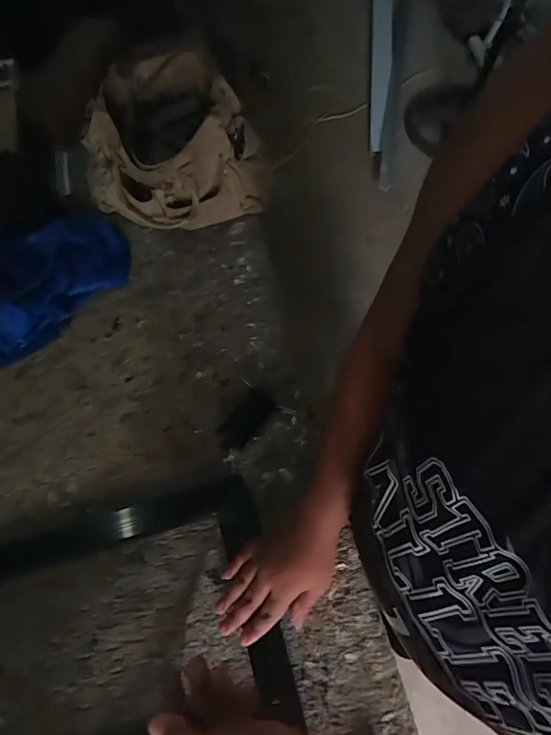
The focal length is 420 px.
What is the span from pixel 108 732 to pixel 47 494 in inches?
11.29

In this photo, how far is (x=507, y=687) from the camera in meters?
0.25

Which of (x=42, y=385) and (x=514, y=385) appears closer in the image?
(x=514, y=385)

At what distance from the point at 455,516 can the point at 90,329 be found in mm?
615

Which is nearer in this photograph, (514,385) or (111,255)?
(514,385)

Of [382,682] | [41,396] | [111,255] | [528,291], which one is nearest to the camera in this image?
[528,291]

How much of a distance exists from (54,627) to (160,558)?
0.14 meters

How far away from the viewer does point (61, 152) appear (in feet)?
2.57

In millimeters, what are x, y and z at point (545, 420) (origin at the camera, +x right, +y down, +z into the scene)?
(112, 22, 174)

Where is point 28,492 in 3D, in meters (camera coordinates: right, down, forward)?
(-0.340, 0.172, 0.579)

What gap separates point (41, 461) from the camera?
595 mm

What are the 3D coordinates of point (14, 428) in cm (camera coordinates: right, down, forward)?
(-38.5, 8.9, 62.0)

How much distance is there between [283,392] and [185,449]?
16.1 cm

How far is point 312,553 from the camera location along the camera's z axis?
48.6 cm

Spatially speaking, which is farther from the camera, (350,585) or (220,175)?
(220,175)

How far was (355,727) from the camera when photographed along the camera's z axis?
0.46m

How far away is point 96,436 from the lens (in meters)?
0.61

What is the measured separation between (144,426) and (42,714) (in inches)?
13.62

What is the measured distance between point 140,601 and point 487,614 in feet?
1.41

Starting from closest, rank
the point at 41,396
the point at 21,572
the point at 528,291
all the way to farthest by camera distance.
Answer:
the point at 528,291, the point at 21,572, the point at 41,396

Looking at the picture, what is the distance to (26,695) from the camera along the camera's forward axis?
488 mm

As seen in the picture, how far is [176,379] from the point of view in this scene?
0.65 meters

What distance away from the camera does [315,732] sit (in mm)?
460
